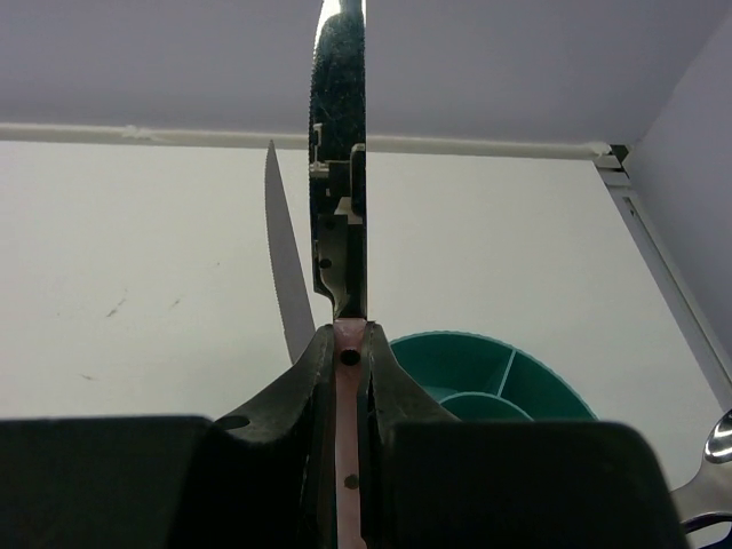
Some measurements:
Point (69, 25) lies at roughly 392 millimetres from the camera.
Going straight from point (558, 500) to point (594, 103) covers 543 millimetres.
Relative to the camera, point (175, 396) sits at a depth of 297 millimetres.
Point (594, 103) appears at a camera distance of 480 millimetres.
